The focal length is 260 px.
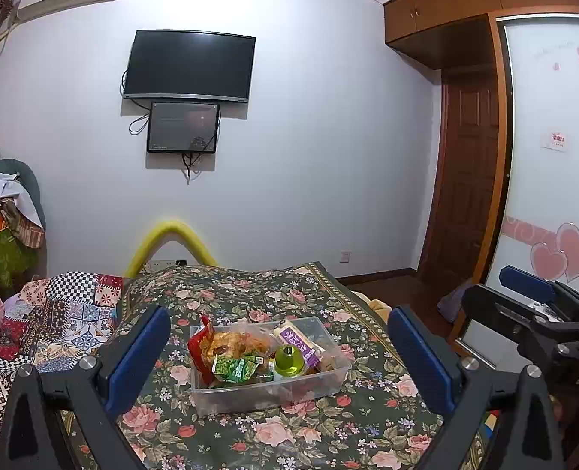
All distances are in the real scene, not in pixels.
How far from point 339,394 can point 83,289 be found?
931 millimetres

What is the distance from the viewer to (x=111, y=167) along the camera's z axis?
122.3 cm

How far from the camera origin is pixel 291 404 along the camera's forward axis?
37.3 cm

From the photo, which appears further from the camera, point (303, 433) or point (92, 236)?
point (92, 236)

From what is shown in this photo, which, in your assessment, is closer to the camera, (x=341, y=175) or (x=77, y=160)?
(x=77, y=160)

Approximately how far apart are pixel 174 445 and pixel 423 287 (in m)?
2.397

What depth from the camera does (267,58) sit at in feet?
4.492

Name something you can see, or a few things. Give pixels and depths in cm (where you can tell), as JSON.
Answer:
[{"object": "green jelly cup", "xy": [288, 361], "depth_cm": 37.4}, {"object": "green packet", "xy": [236, 368], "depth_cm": 33.7}, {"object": "purple-labelled pack", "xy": [297, 342]}, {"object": "patchwork quilt", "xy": [56, 327]}, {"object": "clear plastic bin", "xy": [210, 395]}, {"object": "red packet", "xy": [197, 342], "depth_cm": 36.2}]

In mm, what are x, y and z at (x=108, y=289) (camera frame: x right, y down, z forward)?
(-686, 212, 816)

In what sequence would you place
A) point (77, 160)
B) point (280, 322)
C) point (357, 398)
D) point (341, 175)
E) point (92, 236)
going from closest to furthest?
1. point (357, 398)
2. point (280, 322)
3. point (77, 160)
4. point (92, 236)
5. point (341, 175)

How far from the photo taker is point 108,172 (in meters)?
1.221

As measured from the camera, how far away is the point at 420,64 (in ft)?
5.894

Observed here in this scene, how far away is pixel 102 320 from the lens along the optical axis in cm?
72.9

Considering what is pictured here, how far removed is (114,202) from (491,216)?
6.774 feet

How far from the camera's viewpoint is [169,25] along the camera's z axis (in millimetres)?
1073

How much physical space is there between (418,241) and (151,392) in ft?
8.074

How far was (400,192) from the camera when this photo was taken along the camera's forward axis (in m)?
2.084

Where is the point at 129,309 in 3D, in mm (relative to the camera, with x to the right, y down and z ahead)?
(-490, 234, 683)
